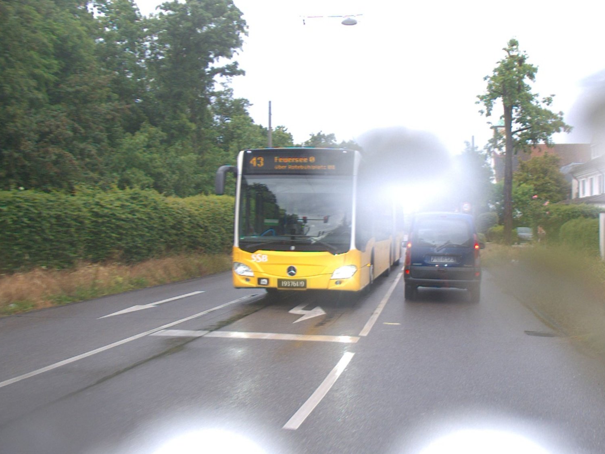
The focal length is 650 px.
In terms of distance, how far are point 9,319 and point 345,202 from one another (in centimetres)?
654

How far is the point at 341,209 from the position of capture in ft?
43.8

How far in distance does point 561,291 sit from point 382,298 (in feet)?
11.8

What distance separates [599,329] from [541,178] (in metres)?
64.6

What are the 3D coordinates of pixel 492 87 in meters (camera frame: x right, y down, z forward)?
(7.77, -5.44, 26.18)

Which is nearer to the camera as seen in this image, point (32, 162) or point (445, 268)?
point (445, 268)

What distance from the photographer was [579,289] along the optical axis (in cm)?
964

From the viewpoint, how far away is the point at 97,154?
2466 centimetres

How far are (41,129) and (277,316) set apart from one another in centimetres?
1608

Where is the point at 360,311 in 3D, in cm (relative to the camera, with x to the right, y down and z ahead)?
(106, 147, 1189)

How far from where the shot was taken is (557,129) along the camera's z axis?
27885 mm

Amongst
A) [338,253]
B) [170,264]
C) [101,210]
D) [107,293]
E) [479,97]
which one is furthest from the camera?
[479,97]

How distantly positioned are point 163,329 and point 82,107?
62.7 ft

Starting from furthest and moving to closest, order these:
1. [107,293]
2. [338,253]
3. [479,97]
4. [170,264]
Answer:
[479,97]
[170,264]
[107,293]
[338,253]

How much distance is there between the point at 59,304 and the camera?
42.6ft

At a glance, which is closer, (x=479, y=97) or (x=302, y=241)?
(x=302, y=241)

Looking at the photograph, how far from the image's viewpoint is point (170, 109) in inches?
1467

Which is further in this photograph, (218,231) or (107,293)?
(218,231)

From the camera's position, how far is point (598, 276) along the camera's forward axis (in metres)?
9.64

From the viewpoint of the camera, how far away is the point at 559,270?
38.0ft

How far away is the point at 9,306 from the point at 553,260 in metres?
10.00

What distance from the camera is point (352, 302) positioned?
12.6 meters

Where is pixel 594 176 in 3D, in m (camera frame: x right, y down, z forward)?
(23.76, -3.87, 51.70)
